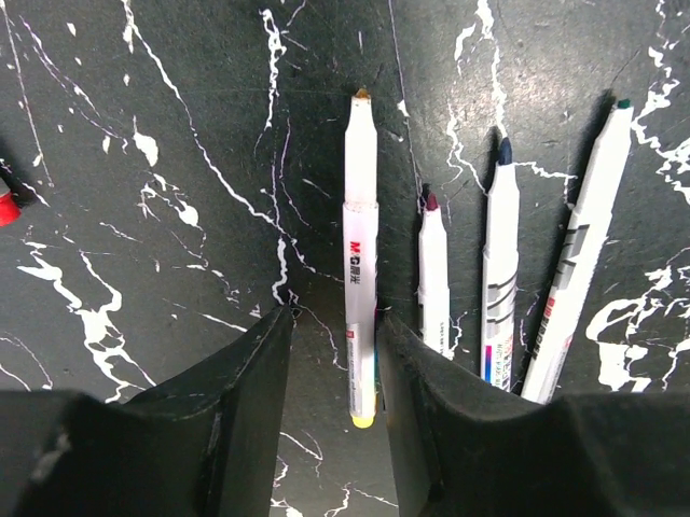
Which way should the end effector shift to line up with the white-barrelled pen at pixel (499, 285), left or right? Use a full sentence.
With respect to the fingers, the white-barrelled pen at pixel (499, 285) is located on the right.

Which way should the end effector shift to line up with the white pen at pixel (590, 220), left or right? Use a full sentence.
With respect to the fingers, the white pen at pixel (590, 220) is located on the right.

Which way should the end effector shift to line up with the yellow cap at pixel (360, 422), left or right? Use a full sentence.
With respect to the fingers, the yellow cap at pixel (360, 422) is located on the right.

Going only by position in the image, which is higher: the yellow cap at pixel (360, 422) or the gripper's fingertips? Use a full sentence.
The gripper's fingertips are higher in the image.

